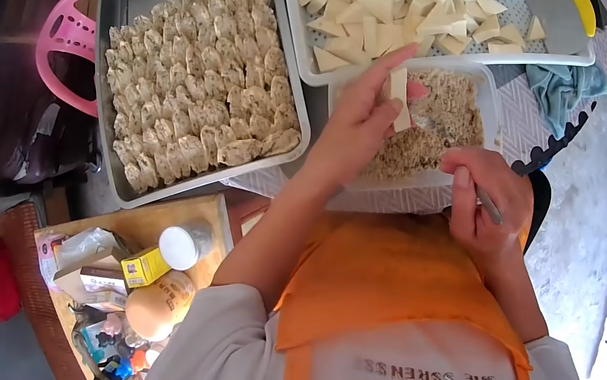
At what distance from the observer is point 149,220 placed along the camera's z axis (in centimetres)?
63.2

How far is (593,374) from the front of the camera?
0.830 metres

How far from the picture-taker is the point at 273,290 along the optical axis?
0.336 m

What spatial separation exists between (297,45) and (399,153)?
191mm

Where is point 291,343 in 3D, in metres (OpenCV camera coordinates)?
(-0.012, 0.111, 0.207)

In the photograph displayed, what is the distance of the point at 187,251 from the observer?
523mm

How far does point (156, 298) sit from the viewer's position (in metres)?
0.513

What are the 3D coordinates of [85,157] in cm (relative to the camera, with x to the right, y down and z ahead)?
(-104.4, -18.4, 120.2)

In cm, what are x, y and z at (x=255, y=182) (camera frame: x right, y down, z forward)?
(-7.0, -1.1, 44.5)

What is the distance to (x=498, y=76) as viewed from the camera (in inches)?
14.63

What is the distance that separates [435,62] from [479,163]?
0.601ft

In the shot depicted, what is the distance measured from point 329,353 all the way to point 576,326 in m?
1.580

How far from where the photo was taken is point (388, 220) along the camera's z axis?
45.0cm

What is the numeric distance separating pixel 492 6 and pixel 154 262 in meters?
0.722

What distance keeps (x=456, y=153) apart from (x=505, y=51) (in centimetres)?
26.1

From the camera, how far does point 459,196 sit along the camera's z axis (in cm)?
22.4

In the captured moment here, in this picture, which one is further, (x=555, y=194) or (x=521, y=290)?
(x=555, y=194)

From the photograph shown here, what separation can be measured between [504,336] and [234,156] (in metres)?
0.360

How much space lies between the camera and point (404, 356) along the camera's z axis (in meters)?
0.197
